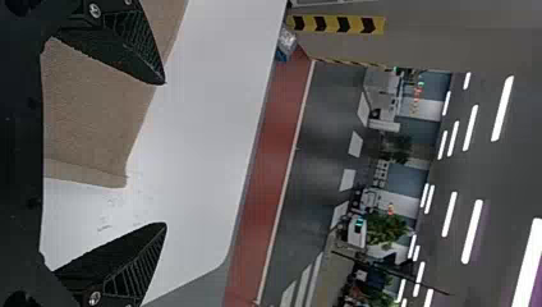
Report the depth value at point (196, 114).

approximately 0.44 m

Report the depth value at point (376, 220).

approximately 8.85 m

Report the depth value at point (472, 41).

approximately 1.94 m

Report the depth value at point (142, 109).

approximately 0.35 m

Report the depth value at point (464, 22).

approximately 1.81 m

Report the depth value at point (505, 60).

approximately 2.10 m

